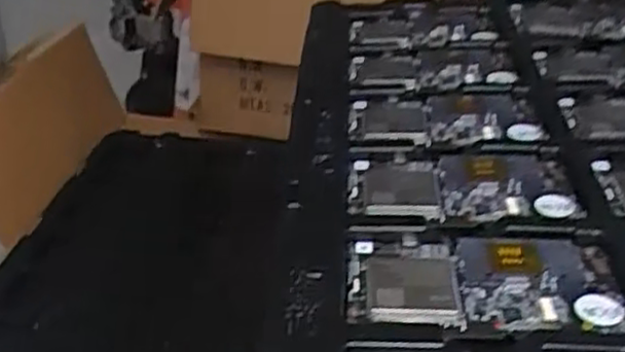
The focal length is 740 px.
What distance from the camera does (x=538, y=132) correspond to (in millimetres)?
485

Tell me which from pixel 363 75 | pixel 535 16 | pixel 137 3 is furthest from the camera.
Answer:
pixel 137 3

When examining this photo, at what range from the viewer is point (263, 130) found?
1204 millimetres

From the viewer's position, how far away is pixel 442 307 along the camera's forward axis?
0.342 metres

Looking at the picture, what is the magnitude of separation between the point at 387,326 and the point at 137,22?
1756 millimetres

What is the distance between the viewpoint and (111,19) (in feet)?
6.622

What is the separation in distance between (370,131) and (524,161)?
10.0 cm

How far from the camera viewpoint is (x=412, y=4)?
2.316ft

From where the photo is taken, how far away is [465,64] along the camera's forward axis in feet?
1.873

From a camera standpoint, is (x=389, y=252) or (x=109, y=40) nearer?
(x=389, y=252)

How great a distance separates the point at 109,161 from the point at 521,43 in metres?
0.779

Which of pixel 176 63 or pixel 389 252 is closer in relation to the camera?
pixel 389 252

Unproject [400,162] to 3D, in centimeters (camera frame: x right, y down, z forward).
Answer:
(5.4, -0.9, 45.7)

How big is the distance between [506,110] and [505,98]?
0.056 ft

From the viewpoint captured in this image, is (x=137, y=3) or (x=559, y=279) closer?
(x=559, y=279)

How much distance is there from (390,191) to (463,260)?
0.236ft

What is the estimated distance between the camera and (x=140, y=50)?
6.678ft

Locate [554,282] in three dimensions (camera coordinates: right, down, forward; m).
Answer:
(0.114, 0.050, 0.355)

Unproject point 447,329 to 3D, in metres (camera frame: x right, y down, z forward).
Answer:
(0.060, 0.068, 0.333)

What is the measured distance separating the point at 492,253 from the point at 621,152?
142mm

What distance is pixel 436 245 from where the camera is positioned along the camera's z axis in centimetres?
38.3

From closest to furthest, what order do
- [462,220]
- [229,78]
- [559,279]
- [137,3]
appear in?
1. [559,279]
2. [462,220]
3. [229,78]
4. [137,3]

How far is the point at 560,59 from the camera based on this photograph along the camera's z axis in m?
0.583
